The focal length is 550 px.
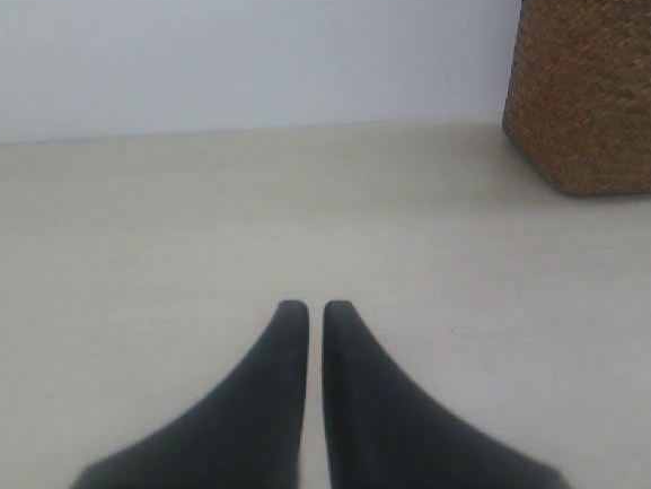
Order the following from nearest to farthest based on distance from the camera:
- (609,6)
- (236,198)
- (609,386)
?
(609,386), (609,6), (236,198)

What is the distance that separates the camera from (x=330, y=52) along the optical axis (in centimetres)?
62.7

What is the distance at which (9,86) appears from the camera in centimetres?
62.6

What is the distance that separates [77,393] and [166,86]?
40.3 centimetres

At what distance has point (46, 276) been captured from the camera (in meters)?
0.443

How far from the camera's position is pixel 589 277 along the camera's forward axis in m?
0.423

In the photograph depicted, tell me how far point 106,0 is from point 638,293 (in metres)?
0.571

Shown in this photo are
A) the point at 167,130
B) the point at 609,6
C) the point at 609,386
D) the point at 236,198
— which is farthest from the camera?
the point at 167,130

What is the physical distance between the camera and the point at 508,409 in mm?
328

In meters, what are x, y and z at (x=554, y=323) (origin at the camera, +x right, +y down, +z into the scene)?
(0.155, 0.053, 0.383)

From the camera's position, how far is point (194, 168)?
0.587m

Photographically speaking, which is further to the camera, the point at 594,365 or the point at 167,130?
the point at 167,130

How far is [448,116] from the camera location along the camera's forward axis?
2.242ft

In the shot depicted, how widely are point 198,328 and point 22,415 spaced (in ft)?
0.370

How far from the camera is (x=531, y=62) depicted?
0.511 m

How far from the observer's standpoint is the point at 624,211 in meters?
0.495

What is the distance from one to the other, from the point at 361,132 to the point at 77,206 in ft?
1.052

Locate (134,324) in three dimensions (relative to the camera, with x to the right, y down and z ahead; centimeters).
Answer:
(-13.3, 5.6, 39.4)

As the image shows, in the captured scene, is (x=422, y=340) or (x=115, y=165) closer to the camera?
(x=422, y=340)

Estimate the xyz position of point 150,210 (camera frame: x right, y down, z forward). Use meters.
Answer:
(-0.164, -0.032, 0.520)

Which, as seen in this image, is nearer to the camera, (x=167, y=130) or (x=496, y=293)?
(x=496, y=293)

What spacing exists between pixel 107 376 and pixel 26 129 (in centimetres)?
43.2

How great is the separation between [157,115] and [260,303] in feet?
1.165
